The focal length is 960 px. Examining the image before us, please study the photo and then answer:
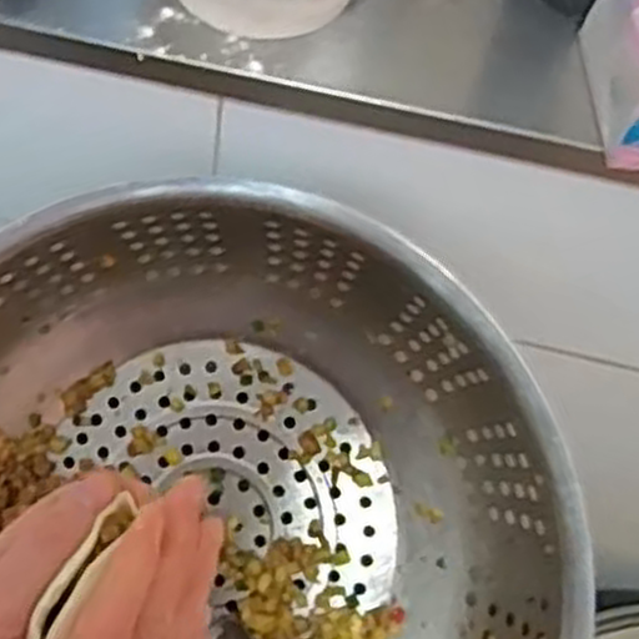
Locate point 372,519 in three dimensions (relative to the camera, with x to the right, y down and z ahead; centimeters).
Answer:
(3.1, 12.2, 62.1)

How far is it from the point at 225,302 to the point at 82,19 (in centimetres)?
21.1

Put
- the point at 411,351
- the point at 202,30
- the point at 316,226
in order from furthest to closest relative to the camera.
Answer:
the point at 411,351
the point at 316,226
the point at 202,30

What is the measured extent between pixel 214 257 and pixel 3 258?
0.129 meters

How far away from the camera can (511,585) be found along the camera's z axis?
57.6cm

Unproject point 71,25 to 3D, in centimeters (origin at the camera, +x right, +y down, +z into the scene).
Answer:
(-12.6, -14.9, 46.2)

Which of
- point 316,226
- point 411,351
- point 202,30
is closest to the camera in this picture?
point 202,30

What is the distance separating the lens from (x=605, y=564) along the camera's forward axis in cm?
99.7

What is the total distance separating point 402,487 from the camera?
2.046 feet

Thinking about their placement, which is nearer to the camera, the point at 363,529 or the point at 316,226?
the point at 316,226

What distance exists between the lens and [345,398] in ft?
2.039

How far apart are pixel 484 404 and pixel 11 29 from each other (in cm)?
33.5

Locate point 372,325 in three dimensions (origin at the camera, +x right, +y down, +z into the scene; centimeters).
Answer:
(3.2, 0.2, 59.7)

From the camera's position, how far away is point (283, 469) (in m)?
0.621

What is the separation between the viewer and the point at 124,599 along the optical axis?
33.3cm

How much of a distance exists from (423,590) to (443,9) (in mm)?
345

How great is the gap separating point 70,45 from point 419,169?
43.5 cm

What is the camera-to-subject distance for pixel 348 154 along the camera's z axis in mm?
847

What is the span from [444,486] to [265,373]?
0.129 m

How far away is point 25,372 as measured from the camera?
23.81 inches

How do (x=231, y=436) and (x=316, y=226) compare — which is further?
(x=231, y=436)

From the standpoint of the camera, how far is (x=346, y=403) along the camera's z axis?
2.041 ft

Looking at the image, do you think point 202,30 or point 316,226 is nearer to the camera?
point 202,30
